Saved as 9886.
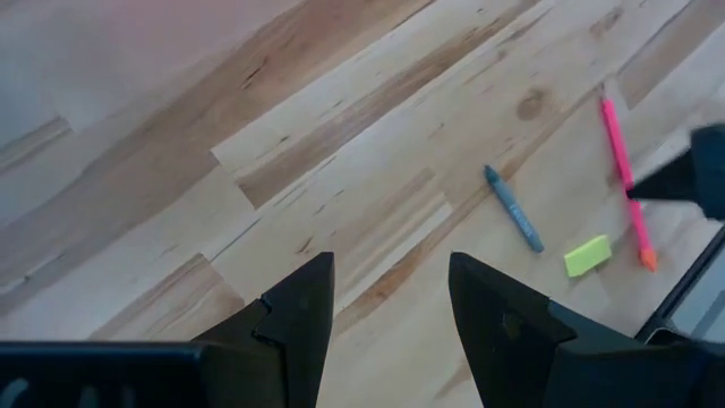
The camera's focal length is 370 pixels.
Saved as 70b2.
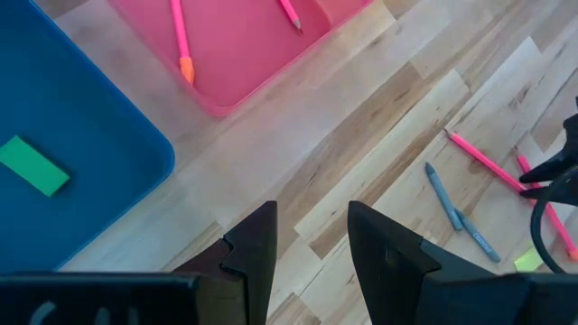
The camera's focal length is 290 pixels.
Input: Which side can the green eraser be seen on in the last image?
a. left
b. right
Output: a. left
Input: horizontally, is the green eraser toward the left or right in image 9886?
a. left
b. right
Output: b. right
